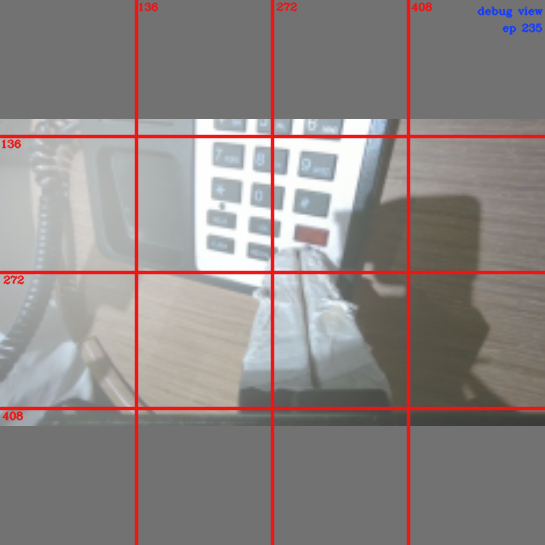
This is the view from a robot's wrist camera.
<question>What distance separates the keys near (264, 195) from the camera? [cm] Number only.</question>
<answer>11.6</answer>
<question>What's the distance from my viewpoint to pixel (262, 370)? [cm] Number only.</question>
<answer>6.8</answer>
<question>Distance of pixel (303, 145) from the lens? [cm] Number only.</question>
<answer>10.5</answer>
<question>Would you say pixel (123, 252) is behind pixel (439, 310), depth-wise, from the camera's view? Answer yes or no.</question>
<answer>Yes</answer>
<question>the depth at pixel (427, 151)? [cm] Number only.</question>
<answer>12.6</answer>
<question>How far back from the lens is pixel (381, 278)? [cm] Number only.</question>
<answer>14.4</answer>
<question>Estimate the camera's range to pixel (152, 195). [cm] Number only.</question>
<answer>14.6</answer>
